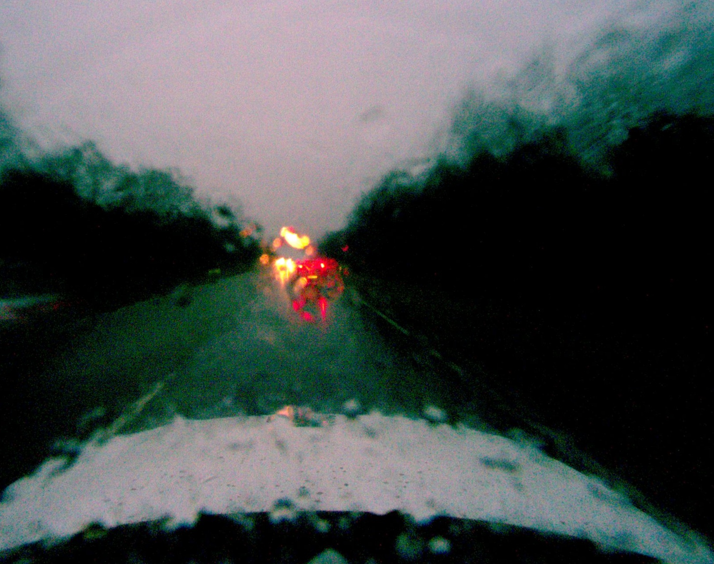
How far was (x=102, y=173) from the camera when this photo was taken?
74.4 feet

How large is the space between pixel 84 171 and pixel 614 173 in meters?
26.9

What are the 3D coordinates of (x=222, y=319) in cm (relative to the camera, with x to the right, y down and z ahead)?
(-343, 93, 1036)

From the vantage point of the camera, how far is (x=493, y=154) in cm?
1888

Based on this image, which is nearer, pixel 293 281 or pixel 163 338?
pixel 163 338

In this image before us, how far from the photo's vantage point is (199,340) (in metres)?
7.59

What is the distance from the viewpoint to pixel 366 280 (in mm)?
25304

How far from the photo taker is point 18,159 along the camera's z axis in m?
14.9

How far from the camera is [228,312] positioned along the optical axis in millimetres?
11493

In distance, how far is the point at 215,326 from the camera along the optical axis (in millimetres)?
9295

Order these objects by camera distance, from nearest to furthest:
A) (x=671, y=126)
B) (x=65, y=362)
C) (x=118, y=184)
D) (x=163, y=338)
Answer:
(x=65, y=362)
(x=163, y=338)
(x=671, y=126)
(x=118, y=184)

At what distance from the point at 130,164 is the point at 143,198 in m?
2.12

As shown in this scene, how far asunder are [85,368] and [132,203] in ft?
72.9

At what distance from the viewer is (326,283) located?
71.8 ft

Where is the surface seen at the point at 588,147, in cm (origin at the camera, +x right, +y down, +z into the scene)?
(799, -471, 1602)

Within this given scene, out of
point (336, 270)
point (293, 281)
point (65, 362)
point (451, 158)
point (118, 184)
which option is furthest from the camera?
point (336, 270)

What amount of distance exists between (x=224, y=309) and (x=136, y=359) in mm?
6148

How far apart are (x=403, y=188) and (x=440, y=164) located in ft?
55.7

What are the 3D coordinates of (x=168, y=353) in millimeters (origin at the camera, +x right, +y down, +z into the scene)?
(-3066, 1152, 6578)

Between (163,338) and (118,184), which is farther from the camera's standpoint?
(118,184)

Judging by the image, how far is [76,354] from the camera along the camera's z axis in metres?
5.01

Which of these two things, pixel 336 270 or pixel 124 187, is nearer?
pixel 124 187

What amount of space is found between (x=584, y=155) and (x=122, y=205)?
23575mm
